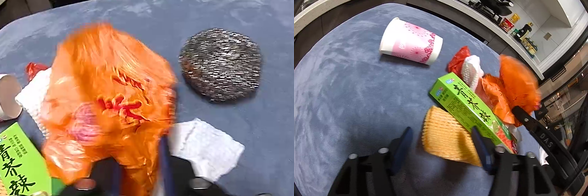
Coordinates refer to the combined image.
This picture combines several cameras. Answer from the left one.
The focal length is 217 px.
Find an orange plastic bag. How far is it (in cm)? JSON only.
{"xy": [106, 96], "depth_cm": 12.1}
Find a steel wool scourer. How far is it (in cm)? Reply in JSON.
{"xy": [221, 65], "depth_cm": 17.2}
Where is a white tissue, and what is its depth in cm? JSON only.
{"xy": [205, 152], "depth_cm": 15.6}
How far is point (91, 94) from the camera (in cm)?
12.0
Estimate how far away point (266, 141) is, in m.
0.15
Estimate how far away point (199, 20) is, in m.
0.28
